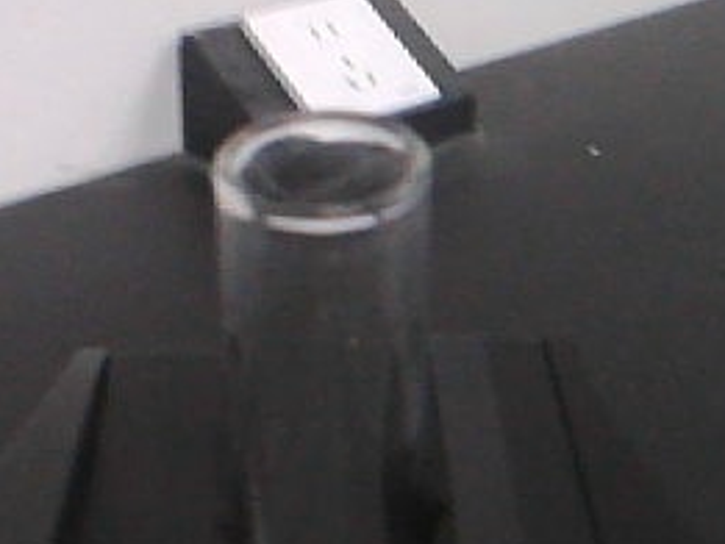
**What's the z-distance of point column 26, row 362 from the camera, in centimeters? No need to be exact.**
Somewhere near 56 centimeters.

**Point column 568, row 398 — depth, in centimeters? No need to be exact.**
About 11 centimeters.

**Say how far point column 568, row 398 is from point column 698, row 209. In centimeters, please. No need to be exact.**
Close to 60 centimeters.

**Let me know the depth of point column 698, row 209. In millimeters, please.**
I'd say 685 millimeters.

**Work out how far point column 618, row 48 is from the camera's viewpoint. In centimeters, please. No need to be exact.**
Roughly 92 centimeters from the viewpoint.

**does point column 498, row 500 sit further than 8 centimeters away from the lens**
yes

